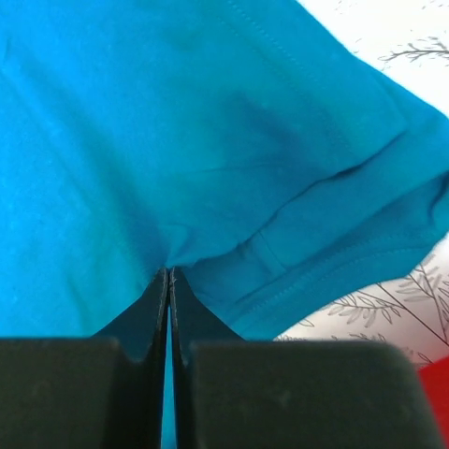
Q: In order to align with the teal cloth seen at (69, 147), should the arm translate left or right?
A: left
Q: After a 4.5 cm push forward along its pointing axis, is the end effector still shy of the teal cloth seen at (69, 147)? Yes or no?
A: yes
